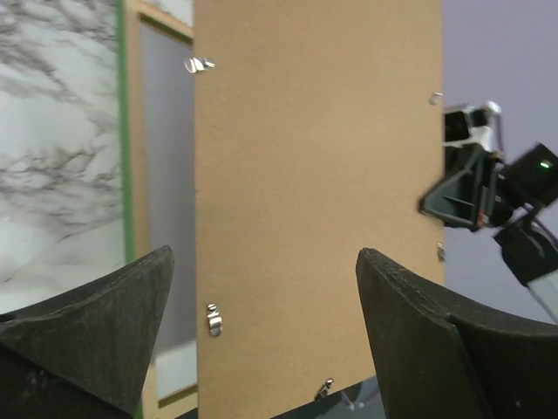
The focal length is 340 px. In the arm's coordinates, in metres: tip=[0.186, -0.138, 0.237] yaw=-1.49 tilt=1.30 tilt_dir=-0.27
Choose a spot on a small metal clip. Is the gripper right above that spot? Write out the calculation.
Small metal clip: pixel (323, 393)
Where the gripper would land: (66, 278)
Error right in the image ≈ 0.147 m
Error up in the image ≈ -0.091 m
Image right, in the arm's axes = (cos(yaw), sin(yaw)) = (cos(-1.49), sin(-1.49)) = (0.081, -0.997)
Image up, in the arm's axes = (-sin(yaw), cos(yaw)) = (0.997, 0.081)
Move = error right * image right + error up * image up = 0.147 * (0.081, -0.997) + (-0.091) * (0.997, 0.081) = (-0.079, -0.154) m
Target = tip + move = (0.186, -0.138) + (-0.079, -0.154) = (0.107, -0.292) m
Length of the move = sqrt((-0.079)^2 + (-0.154)^2) = 0.173 m
Lined up (within 0.02 m)? 0.173 >= 0.02, so no
